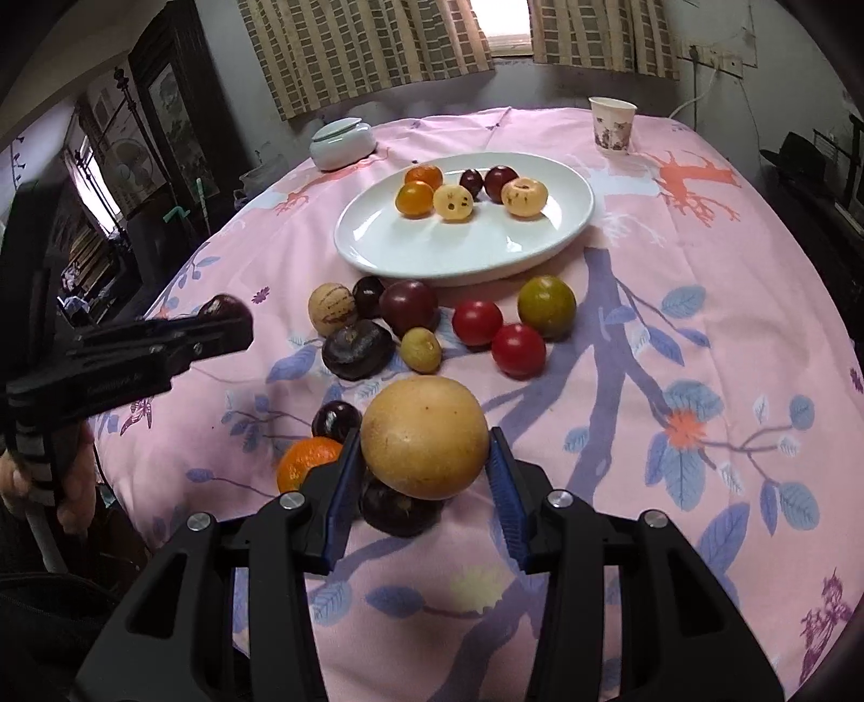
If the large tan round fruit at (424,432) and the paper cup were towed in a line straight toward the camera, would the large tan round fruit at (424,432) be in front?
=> Yes
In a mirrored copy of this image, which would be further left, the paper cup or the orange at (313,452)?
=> The paper cup
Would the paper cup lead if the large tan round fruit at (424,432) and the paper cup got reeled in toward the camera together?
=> No
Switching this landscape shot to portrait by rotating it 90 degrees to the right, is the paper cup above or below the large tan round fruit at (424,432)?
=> Below
